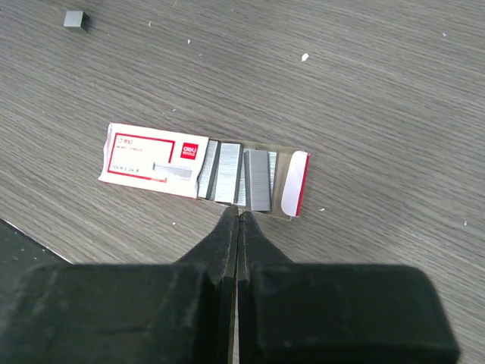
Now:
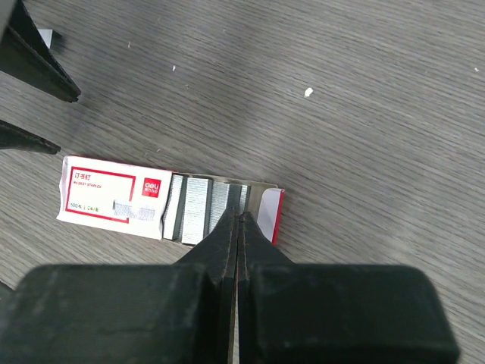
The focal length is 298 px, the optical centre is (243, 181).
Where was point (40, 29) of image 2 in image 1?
[71, 11]
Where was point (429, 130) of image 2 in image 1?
[407, 84]
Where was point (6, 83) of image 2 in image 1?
[38, 58]
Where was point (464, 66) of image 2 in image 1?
[434, 32]
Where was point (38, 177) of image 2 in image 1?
[63, 138]
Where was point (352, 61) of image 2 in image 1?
[340, 30]
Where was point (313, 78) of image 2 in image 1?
[308, 45]
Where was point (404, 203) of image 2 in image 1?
[389, 145]
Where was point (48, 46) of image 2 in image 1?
[79, 26]
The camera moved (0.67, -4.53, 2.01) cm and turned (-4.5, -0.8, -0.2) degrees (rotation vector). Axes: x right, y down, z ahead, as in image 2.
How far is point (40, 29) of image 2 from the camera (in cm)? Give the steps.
Same point in image 1: (71, 11)
Lens distortion: small
Without the rotation = (71, 11) rotated by (4.5, 0.8, 0.2) degrees = (69, -21)
Disparity in y = -21 - 29 = -50 px
Pixels from centre = -21 - 181 = -202 px
Depth = (focal length × move down - pixels from centre × move ahead) / disparity = (298 × (-4.53) - (-202) × 2.01) / (-50) = (-1349.94 - (-406.02)) / (-50) = -943.92 / (-50) = 18.9 cm
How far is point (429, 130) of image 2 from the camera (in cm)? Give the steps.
Same point in image 1: (407, 84)
Lens distortion: small
Without the rotation = (407, 84) rotated by (4.5, 0.8, 0.2) degrees = (418, 57)
Disparity in y = 57 - 130 = -73 px
Pixels from centre = 57 - 181 = -124 px
Depth = (focal length × move down - pixels from centre × move ahead) / disparity = (298 × (-4.53) - (-124) × 2.01) / (-73) = (-1349.94 - (-249.24)) / (-73) = -1100.7 / (-73) = 15.1 cm
